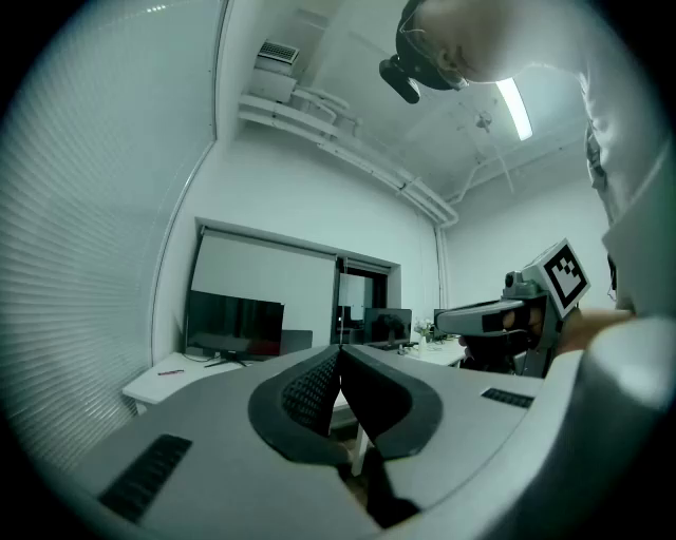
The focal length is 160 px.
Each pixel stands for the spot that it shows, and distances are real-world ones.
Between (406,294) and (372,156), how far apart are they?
176.2cm

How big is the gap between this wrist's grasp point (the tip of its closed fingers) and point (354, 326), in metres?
1.914

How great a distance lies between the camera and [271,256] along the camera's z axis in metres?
1.445

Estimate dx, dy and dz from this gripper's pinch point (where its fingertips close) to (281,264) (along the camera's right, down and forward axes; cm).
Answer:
(-54.2, -10.5, 136.9)

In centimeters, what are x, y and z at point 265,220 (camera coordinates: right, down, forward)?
(-63.5, -43.3, 131.5)

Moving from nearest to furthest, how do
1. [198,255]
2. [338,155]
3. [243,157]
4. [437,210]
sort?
[198,255] → [243,157] → [338,155] → [437,210]

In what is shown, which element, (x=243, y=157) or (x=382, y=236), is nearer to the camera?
(x=243, y=157)

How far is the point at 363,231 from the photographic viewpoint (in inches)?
72.42

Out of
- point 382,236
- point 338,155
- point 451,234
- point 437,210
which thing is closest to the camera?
point 338,155

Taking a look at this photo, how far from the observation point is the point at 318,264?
166.1cm

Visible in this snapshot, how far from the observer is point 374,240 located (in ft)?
6.213

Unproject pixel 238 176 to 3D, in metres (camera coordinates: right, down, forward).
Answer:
(-0.942, -0.888, 1.248)

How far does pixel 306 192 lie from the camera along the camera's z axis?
1574mm

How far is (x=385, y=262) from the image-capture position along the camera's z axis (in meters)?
1.978

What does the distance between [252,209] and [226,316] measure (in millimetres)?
928

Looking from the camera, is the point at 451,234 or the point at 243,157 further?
the point at 451,234

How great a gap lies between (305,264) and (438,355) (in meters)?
1.664

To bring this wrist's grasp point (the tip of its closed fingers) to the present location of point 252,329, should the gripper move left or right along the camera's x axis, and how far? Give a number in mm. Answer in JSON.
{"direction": "left", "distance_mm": 576}

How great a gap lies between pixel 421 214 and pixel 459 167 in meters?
1.150

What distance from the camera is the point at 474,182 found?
6.966ft

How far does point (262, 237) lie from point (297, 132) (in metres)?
1.161

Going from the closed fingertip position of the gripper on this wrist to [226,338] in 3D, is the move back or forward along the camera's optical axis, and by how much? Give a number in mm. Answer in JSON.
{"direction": "forward", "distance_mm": 783}

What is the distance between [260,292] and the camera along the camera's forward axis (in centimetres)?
134.6

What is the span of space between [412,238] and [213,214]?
2.500 meters

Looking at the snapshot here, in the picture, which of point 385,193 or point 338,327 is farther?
point 385,193

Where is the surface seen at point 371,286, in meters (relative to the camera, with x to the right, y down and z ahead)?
(0.461, 0.229, 2.123)

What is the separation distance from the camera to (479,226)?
2.209m
